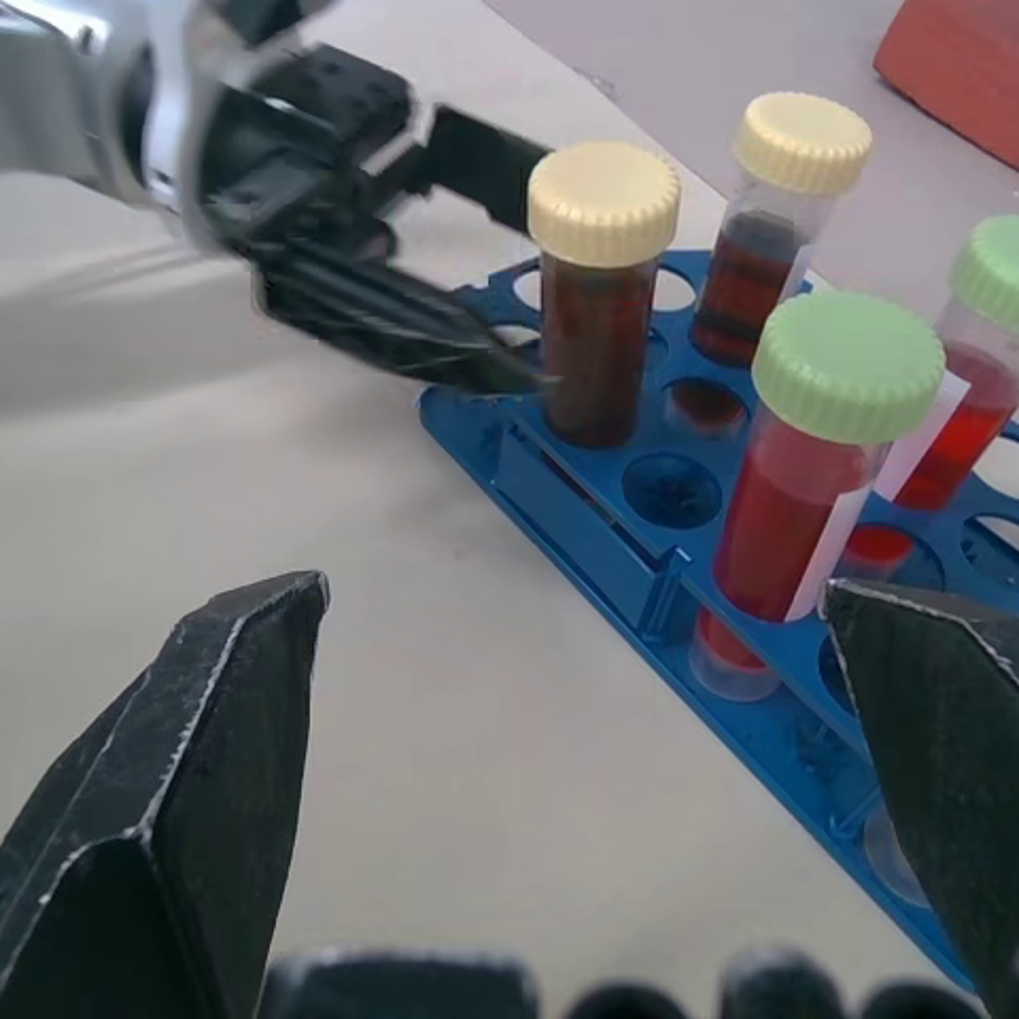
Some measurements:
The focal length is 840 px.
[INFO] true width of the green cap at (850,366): 3.3 cm
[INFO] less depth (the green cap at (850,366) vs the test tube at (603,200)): the green cap
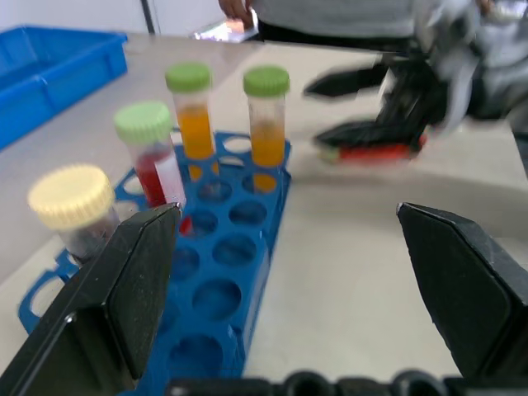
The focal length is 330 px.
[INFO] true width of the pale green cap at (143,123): 3.3 cm
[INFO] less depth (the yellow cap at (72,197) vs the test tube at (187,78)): the yellow cap
